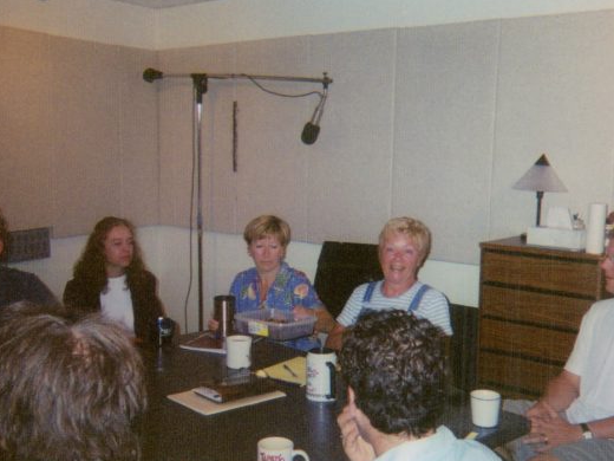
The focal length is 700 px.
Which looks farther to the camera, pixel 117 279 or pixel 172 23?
pixel 172 23

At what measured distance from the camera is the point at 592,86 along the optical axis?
3.43m

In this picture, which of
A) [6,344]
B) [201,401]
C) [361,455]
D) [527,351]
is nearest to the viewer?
[6,344]

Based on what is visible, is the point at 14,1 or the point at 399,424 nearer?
the point at 399,424

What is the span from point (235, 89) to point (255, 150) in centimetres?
47

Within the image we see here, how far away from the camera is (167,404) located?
2028mm

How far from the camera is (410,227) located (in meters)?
2.94

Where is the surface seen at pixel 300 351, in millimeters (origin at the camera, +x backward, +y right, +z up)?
(-2640, -25, -459)

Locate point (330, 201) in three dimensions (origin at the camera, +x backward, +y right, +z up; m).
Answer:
(-4.48, 0.15, 0.19)

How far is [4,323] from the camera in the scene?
1.34 metres

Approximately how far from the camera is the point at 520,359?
331cm

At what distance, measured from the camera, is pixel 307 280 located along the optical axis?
3322 millimetres

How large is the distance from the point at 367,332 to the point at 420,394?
156 millimetres

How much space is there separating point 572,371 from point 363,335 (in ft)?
4.93

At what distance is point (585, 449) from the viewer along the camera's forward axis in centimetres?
225

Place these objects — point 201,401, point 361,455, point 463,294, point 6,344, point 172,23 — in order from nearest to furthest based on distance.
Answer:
point 6,344, point 361,455, point 201,401, point 463,294, point 172,23

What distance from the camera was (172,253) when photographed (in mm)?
5491

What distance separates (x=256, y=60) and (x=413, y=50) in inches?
48.4

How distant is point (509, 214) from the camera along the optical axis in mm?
3718

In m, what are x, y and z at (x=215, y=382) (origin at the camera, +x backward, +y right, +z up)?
(-2.20, -0.29, -0.48)

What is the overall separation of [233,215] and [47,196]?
126 cm

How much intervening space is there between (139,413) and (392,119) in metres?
3.14

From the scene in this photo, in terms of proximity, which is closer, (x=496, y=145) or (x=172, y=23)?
(x=496, y=145)
